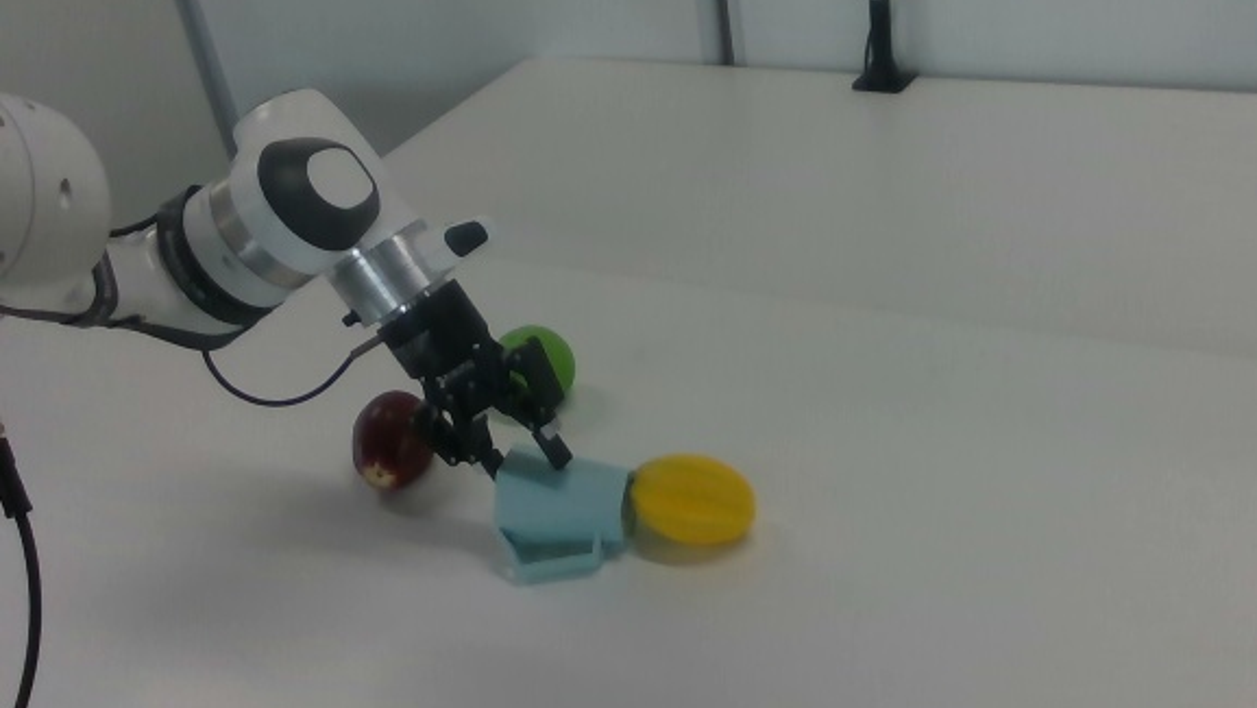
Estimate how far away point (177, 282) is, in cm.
92.6
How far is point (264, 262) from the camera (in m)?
0.91
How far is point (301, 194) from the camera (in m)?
0.91
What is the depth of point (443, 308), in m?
1.02
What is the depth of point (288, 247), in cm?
90.8
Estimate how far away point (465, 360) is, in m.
1.04
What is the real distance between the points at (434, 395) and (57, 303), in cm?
32.2
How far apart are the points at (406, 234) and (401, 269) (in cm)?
2.8
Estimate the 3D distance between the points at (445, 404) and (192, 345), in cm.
19.6
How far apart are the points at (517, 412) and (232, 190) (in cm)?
27.5
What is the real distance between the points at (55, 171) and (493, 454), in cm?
46.2
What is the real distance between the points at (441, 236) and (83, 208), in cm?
33.3
